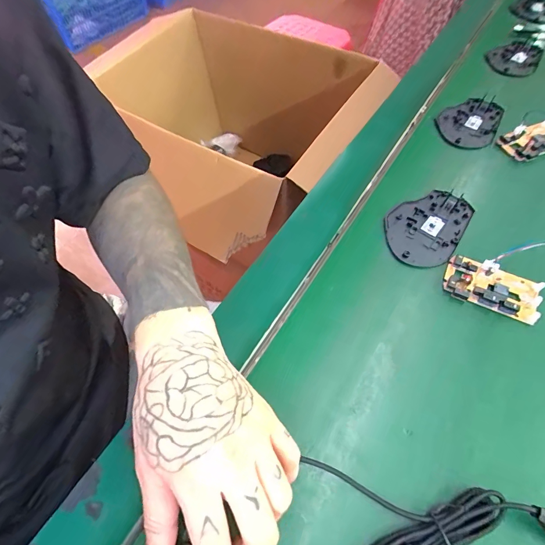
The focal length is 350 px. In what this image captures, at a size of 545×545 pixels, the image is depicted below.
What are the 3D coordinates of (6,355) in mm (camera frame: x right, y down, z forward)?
(-199, 63, 260)

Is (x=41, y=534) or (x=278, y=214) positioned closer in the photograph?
(x=41, y=534)

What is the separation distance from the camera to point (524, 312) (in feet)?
1.014

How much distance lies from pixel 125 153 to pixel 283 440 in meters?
0.283

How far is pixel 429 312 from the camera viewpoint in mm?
316

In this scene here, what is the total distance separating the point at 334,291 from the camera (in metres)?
0.330

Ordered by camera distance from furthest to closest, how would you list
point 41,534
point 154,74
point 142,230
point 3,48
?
1. point 154,74
2. point 142,230
3. point 41,534
4. point 3,48

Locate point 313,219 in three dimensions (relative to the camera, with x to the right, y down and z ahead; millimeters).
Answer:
(44, -57, 373)

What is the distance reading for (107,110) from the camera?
11.95 inches

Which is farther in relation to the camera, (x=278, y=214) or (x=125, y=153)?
(x=278, y=214)

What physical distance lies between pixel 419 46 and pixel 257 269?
107.5cm

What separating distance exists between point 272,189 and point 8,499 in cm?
49.4

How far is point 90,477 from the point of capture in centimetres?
24.2

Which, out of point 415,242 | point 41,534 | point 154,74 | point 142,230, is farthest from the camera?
point 154,74

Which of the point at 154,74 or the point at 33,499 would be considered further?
the point at 154,74

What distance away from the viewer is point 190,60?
3.427 ft

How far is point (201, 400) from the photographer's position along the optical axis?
0.205 m

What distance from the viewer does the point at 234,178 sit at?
0.617 metres

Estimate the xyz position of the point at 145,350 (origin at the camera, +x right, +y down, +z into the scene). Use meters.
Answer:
(-0.082, 0.050, 0.224)

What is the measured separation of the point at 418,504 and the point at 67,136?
1.171 feet

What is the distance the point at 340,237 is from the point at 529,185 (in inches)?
10.63

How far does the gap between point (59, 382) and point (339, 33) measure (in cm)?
144.4

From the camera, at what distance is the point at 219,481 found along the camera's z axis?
18.7 cm
